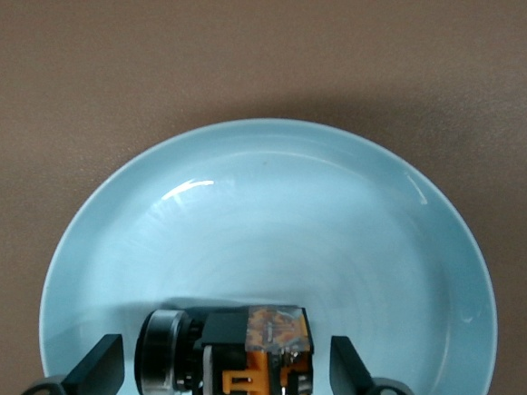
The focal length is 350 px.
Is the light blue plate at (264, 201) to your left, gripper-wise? no
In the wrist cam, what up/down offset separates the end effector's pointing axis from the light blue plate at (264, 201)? up: 7.2 cm
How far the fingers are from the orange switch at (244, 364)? 4.0 cm
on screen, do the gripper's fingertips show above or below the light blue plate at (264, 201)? below
